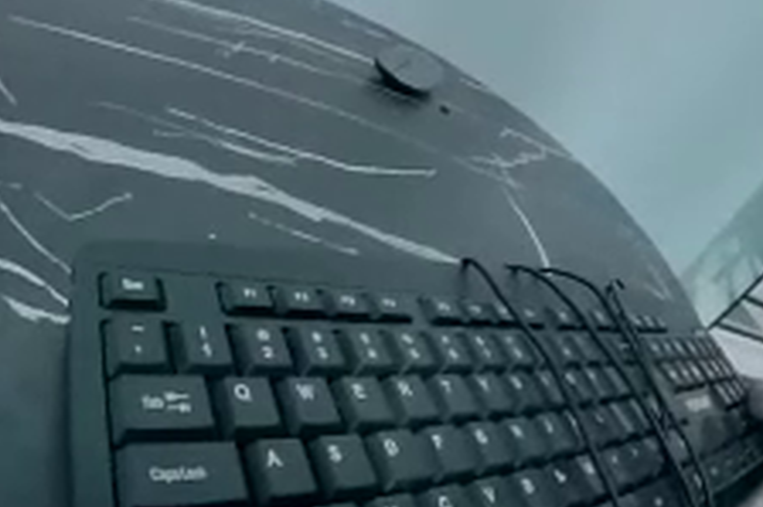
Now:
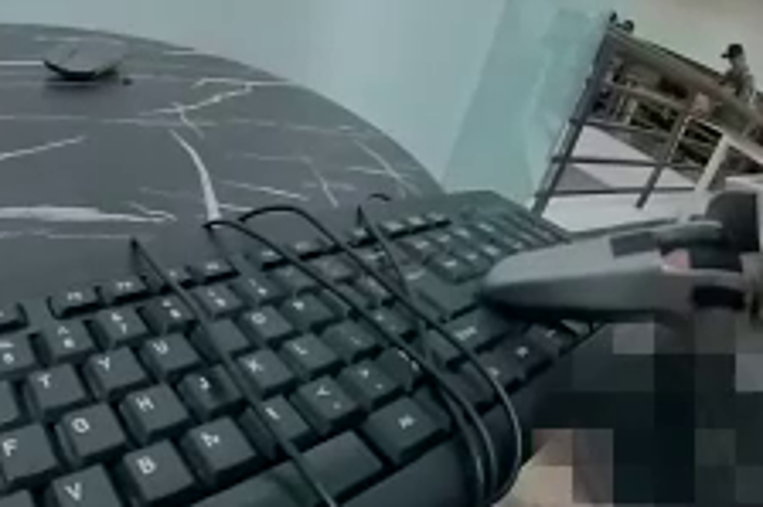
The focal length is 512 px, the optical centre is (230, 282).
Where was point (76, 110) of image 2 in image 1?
[412, 131]
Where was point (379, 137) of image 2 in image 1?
[652, 254]
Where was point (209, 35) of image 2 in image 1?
[487, 70]
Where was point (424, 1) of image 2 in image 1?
[688, 105]
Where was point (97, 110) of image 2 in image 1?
[430, 138]
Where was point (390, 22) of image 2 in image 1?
[650, 113]
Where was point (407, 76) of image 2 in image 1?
[644, 170]
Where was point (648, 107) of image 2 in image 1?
out of view
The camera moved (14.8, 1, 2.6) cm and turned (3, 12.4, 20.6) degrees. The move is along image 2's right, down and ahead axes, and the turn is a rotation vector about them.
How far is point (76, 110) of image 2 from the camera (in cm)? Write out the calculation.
Match in image 1: (412, 131)
Lens distortion: too large to triangulate
Depth ≈ 42.1 cm
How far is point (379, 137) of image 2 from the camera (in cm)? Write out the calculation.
Match in image 1: (652, 254)
Lens distortion: too large to triangulate
Depth ≈ 50.8 cm
